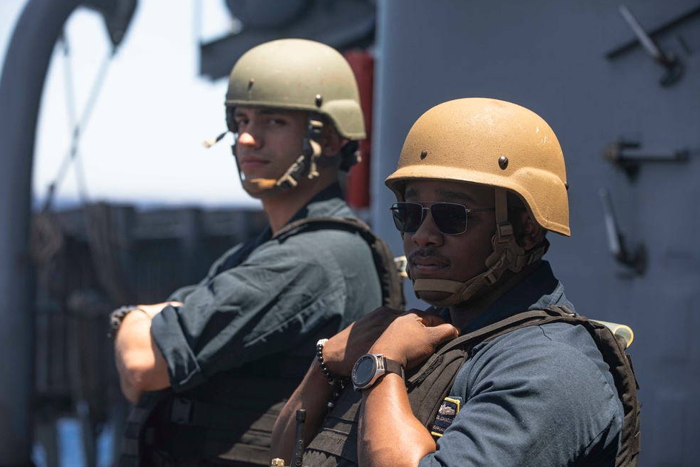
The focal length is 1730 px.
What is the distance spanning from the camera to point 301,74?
6153 millimetres

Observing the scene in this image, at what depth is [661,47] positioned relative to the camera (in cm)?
741

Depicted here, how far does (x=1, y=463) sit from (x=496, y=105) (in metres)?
9.67

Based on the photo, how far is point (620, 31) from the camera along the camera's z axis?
773 centimetres

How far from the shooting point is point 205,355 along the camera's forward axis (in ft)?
16.5

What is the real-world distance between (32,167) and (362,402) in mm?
10384

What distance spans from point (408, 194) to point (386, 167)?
226 inches

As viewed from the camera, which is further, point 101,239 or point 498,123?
point 101,239

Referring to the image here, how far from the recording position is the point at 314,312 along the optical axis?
5250mm

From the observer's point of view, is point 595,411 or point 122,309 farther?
point 122,309

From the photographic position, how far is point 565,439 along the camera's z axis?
10.3 feet

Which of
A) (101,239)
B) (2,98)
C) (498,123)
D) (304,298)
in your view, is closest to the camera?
(498,123)

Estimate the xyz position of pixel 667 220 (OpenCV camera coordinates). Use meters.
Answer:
(1.35, -0.05, 7.34)

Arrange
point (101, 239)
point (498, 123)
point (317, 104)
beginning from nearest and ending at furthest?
point (498, 123) < point (317, 104) < point (101, 239)

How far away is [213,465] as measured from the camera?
220 inches

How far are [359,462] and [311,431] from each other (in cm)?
74

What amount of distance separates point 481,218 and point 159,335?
63.4 inches

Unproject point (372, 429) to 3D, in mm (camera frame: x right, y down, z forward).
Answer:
(44, 380, 3353)

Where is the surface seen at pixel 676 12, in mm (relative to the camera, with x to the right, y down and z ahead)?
(1365, -923, 7224)

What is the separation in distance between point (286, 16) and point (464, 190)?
41.6 feet

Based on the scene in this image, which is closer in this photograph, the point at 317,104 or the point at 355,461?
the point at 355,461

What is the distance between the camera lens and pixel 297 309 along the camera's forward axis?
5.19 m

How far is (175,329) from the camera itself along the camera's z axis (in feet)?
16.7
